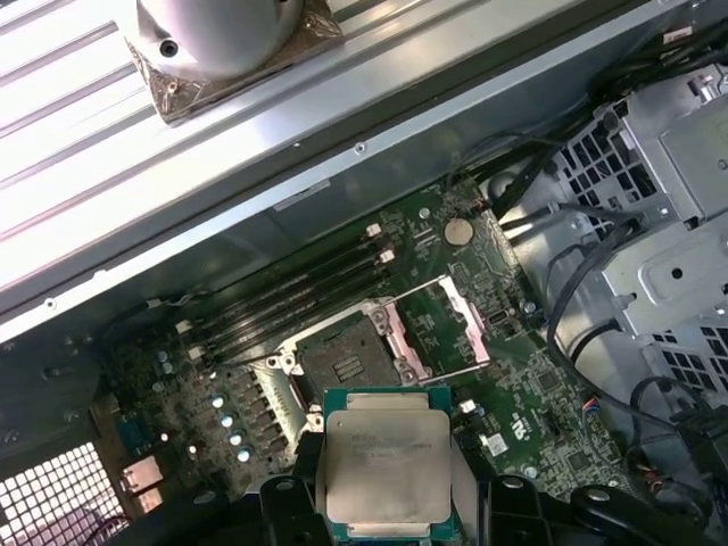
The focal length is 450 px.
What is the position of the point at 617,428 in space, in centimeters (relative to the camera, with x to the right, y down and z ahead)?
(18.5, 10.8, 32.3)

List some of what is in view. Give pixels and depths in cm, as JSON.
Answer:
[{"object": "cpu cover", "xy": [438, 334], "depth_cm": 32.1}, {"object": "green board", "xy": [512, 398], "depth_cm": 31.6}]

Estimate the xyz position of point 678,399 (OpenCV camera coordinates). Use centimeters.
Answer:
(23.3, 8.9, 32.8)

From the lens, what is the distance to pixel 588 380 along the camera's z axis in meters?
0.329

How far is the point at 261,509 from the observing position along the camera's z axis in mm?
106

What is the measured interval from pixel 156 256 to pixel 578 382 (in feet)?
0.932

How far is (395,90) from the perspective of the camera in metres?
0.356

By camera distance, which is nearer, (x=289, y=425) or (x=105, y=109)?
(x=289, y=425)

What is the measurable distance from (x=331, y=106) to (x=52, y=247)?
24.8cm

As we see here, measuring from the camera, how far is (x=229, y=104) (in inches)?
14.26

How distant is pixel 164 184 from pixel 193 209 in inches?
8.14

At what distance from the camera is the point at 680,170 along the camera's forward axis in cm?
24.4

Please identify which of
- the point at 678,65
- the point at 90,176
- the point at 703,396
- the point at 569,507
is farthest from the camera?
the point at 90,176

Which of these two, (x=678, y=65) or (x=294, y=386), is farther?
(x=294, y=386)

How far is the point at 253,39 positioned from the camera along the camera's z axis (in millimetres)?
325

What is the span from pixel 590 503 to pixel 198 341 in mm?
267

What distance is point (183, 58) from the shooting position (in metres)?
0.330

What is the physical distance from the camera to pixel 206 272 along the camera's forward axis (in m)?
0.284
